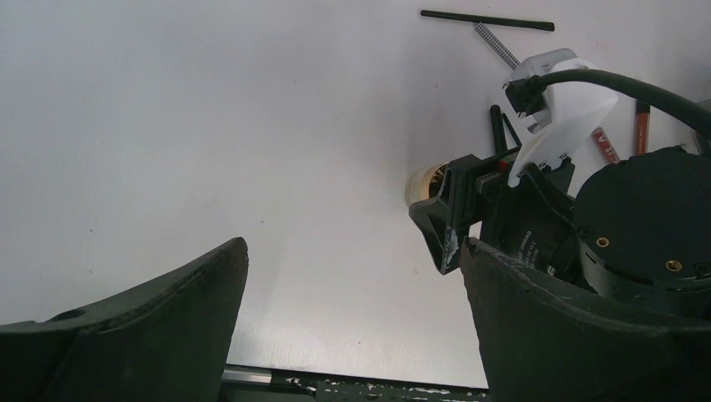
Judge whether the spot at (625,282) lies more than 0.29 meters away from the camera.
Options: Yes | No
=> No
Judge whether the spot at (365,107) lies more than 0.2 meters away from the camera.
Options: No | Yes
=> Yes
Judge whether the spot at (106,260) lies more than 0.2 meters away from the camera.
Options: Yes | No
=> Yes
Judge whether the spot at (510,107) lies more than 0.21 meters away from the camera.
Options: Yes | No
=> Yes
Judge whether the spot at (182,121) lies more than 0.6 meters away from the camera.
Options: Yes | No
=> No
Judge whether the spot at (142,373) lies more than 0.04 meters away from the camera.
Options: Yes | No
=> Yes
